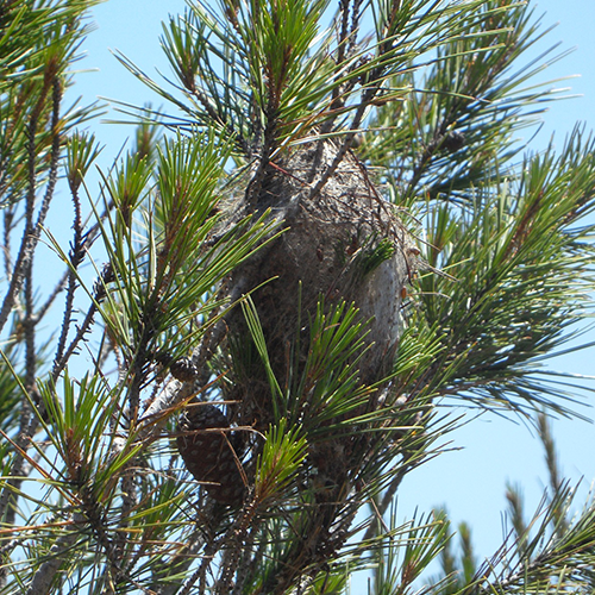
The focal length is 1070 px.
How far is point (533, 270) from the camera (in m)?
0.92
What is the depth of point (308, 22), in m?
0.70
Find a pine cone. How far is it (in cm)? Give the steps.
Position in the image: (211, 452)
Edges: (193, 404), (233, 505)
Size in pixels = √((233 − 193)² + (505 − 404)²) = 109 px
Physical size ≈ 7.5 cm
Distance from the camera = focal length × physical size / size in pixels = 1070 × 7.5 / 109 = 73.6 cm
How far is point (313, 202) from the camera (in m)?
0.89
